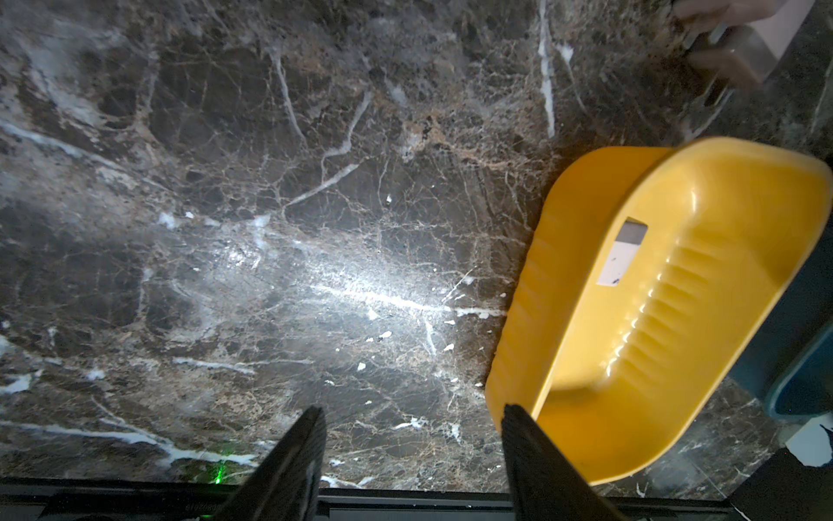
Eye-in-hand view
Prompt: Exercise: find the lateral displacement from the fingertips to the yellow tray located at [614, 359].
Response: 193 millimetres right.

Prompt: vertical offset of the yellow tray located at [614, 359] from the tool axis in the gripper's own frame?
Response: 119 millimetres down.

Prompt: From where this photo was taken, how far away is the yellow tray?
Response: 276 millimetres.

